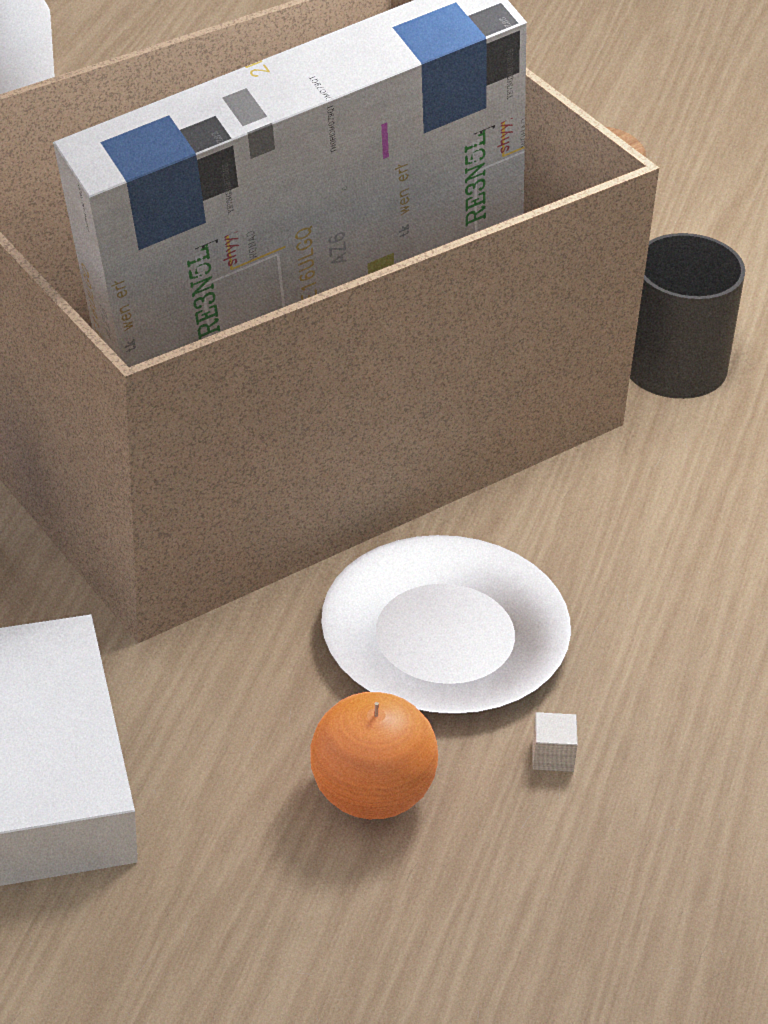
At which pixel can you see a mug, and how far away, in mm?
[685,325], 1636 mm

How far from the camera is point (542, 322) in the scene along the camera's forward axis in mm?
1531

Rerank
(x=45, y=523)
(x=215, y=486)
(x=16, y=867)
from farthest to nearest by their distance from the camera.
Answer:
(x=45, y=523) > (x=215, y=486) > (x=16, y=867)

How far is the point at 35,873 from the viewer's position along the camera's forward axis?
52.48 inches

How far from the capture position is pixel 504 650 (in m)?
1.482

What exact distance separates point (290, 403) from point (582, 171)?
0.950 feet

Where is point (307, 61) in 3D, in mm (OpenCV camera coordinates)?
(-46, -269, 1386)

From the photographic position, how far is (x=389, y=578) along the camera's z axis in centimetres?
151.9

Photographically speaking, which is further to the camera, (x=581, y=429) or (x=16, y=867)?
(x=581, y=429)

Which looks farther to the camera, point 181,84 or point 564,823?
point 181,84

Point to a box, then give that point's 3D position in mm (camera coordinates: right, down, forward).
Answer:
(298, 173), at (-52, -204, 1399)

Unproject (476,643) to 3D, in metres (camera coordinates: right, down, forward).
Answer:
(0.059, 0.084, 1.486)

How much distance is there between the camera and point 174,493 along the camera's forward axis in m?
1.416

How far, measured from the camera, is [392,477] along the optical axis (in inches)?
60.40

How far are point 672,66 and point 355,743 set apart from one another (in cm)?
89.4

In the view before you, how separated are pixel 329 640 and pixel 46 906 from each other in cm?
25.7

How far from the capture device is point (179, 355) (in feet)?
4.420

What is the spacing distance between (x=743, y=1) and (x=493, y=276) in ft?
2.448

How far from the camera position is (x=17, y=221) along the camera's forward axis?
160.8 cm
